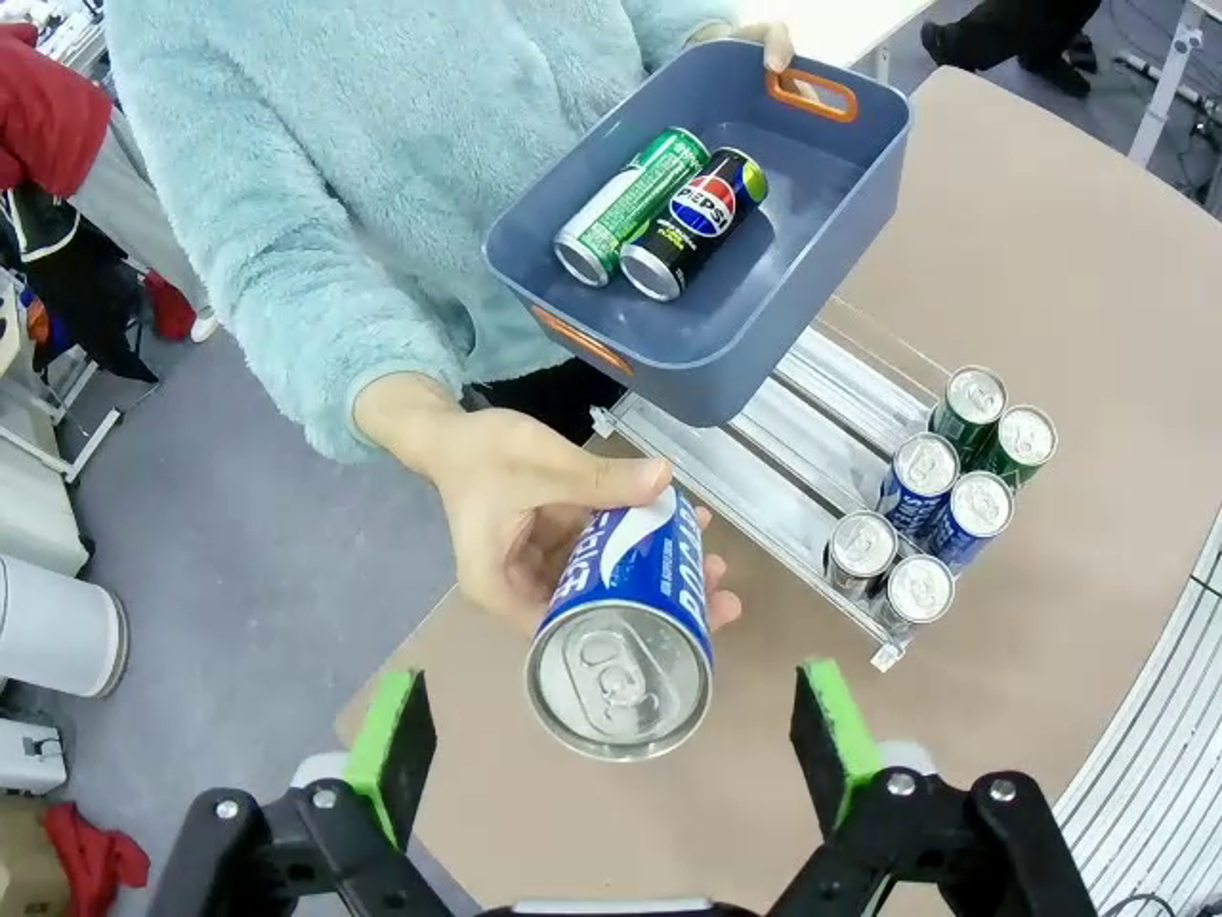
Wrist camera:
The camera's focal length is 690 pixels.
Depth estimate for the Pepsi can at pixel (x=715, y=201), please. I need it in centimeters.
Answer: About 44.6 cm.
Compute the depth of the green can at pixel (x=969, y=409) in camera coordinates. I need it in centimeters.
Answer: The green can at pixel (x=969, y=409) sits about 49.5 cm away.
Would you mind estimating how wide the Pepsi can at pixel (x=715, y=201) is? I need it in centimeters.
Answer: I'd estimate 4.6 cm.
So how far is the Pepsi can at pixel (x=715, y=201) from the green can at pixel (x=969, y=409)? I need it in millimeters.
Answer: About 256 mm apart.
